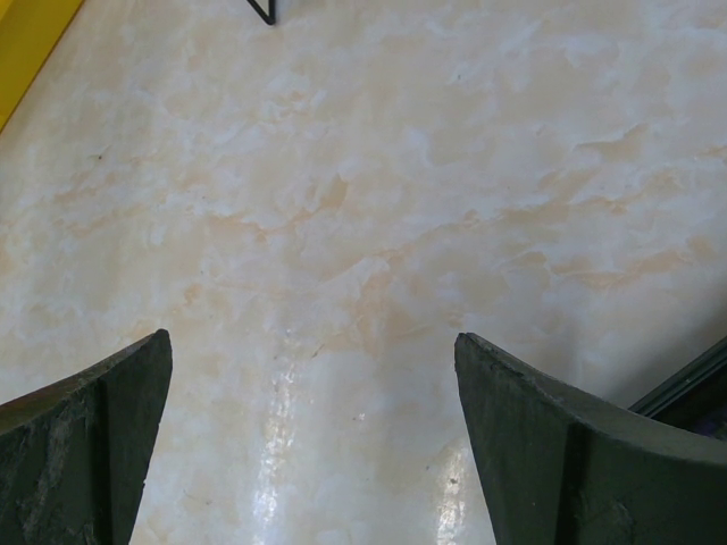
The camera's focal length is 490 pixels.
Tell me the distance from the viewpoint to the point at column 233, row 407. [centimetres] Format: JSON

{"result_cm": 27.5}

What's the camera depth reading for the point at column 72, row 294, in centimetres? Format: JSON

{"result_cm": 34.9}

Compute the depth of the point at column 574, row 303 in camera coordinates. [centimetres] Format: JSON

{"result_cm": 22.1}

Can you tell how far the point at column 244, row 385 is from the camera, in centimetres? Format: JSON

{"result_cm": 27.6}

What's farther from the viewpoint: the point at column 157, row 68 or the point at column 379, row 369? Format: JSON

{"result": "point at column 157, row 68"}

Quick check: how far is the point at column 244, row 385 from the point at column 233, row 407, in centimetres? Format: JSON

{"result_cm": 1.4}

